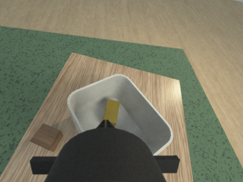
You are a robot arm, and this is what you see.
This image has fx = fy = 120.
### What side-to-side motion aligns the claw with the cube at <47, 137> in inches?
Left 3.7 in

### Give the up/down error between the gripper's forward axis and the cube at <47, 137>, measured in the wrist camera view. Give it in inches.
Down 1.2 in

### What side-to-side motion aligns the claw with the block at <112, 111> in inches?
Right 0.5 in

